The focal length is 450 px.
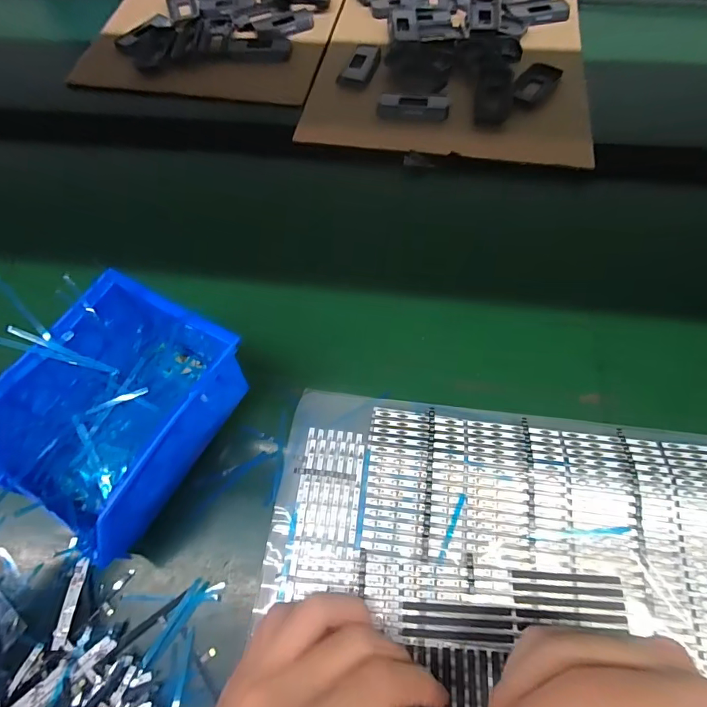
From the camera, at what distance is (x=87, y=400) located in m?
0.295

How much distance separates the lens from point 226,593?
26.7 centimetres

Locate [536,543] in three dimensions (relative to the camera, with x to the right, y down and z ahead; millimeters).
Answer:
(110, 114, 268)

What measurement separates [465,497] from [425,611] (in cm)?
6.9

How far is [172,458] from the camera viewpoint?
0.874 ft

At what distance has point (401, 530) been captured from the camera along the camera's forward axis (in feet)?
0.898

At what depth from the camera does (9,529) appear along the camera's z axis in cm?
28.6

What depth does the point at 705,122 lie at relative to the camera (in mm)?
540

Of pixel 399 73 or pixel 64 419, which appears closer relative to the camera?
pixel 64 419

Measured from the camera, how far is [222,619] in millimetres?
262

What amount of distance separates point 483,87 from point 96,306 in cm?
43.5

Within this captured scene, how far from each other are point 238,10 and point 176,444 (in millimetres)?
599

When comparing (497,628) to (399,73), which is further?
(399,73)

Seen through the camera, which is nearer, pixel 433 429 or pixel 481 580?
pixel 481 580

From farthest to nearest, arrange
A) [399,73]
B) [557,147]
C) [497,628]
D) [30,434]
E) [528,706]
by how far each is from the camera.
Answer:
1. [399,73]
2. [557,147]
3. [30,434]
4. [497,628]
5. [528,706]

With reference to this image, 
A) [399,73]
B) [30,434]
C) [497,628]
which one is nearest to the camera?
[497,628]

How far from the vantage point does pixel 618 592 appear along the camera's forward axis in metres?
0.252

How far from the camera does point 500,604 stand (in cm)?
25.3

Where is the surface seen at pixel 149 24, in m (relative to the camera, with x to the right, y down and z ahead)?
(-0.261, -0.421, 0.569)

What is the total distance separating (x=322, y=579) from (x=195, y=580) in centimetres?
7.8

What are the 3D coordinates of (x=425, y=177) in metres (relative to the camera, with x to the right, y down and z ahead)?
(0.074, -0.180, 0.455)

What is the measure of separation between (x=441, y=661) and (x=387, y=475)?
10.4 cm

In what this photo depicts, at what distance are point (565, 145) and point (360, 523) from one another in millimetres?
405
